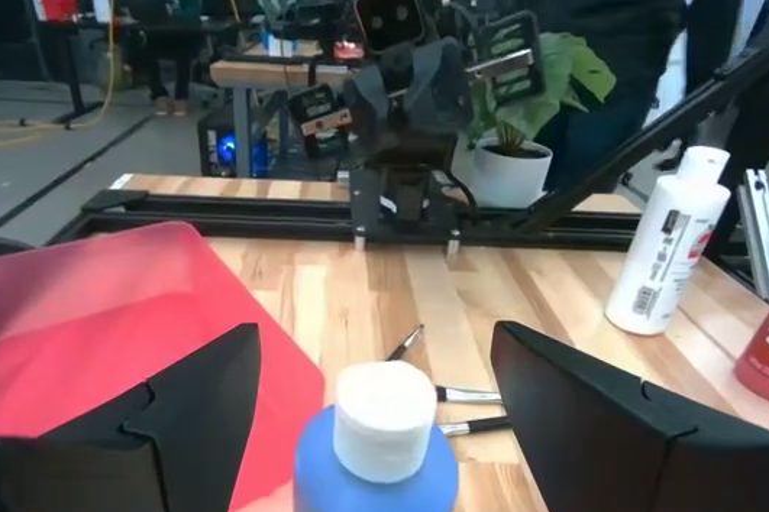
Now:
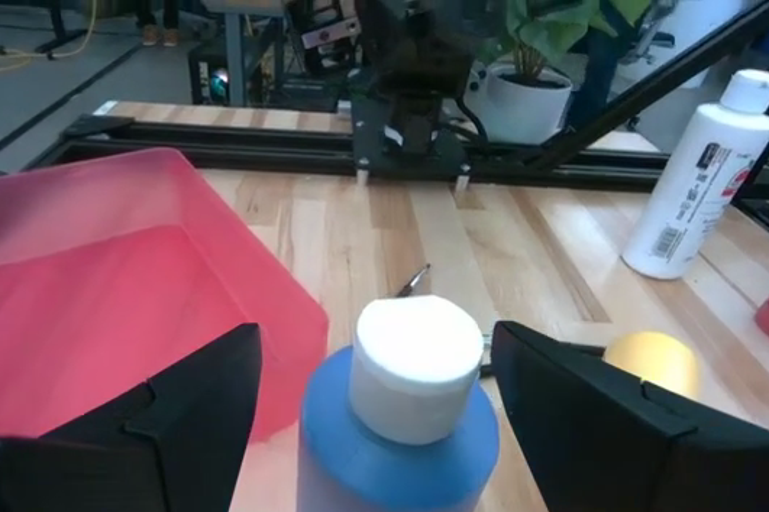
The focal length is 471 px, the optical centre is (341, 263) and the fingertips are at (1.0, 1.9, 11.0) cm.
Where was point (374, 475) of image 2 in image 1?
[354, 508]
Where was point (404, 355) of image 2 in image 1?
[375, 409]
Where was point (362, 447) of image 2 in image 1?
[344, 486]
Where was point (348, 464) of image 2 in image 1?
[333, 501]
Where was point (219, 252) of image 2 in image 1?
[225, 316]
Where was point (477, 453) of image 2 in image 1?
[438, 488]
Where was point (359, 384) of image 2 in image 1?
[341, 434]
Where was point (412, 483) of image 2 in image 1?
out of view
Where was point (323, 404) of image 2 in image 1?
[312, 451]
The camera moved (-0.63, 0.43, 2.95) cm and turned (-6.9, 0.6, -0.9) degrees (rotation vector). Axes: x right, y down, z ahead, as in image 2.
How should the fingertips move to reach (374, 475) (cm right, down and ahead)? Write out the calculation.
Same point in image 1: (354, 508)
Lens distortion: small
Corrected for the turn = (354, 508) rotated by (6.9, -0.6, 0.9) degrees = (345, 440)
Shift in y = 440 - 475 = -35 px
Pixels from centre = 440 - 263 = 177 px
Depth = (focal length · move down - pixels from centre · move ahead) / shift = (471 · 0.43 - 177 · 2.95) / (-35) = (202.53 - 522.15) / (-35) = -319.62 / (-35) = 9.1 cm
Right of the camera = (x - centre x) · depth / focal length = (374 - 341) · 9.1 / 471 = 0.6 cm
Down from the camera = (y - centre y) · depth / focal length = (475 - 263) · 9.1 / 471 = 4.1 cm
Offset = (right, down, depth) - fingertips = (0.6, 4.1, 9.1) - (1.0, 1.9, 11.0) = (-0.4, 2.2, -1.9) cm
If I closed now, would that point be between the fingertips? maybe
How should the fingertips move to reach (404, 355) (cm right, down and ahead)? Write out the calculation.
Same point in image 1: (375, 409)
Lens distortion: small
Corrected for the turn = (375, 409) rotated by (6.9, -0.6, 0.9) degrees = (367, 349)
Shift in x = 367 - 404 = -37 px
Pixels from centre = 367 - 341 = 26 px
Depth = (focal length · move right - pixels from centre · move ahead) / shift = (471 · (-0.63) - 26 · 2.95) / (-37) = (-296.73 - 76.7) / (-37) = -373.43 / (-37) = 10.1 cm
Right of the camera = (x - centre x) · depth / focal length = (404 - 341) · 10.1 / 471 = 1.4 cm
Down from the camera = (y - centre y) · depth / focal length = (355 - 263) · 10.1 / 471 = 2.0 cm
Offset = (right, down, depth) - fingertips = (1.4, 2.0, 10.1) - (1.0, 1.9, 11.0) = (0.4, 0.1, -0.9) cm
If I closed now, would that point be between the fingertips? yes
